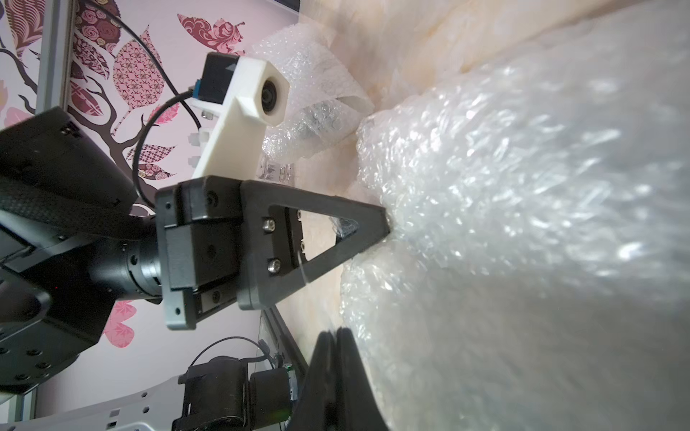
Of pixel x=288, y=380 and pixel x=437, y=35, the one in front from the camera's view is pixel x=437, y=35.
Looking at pixel x=605, y=124 and pixel x=377, y=272, the one further back is pixel x=377, y=272.
The real-world distance between pixel x=605, y=124 and pixel x=437, y=35 is approximately 181 millimeters.
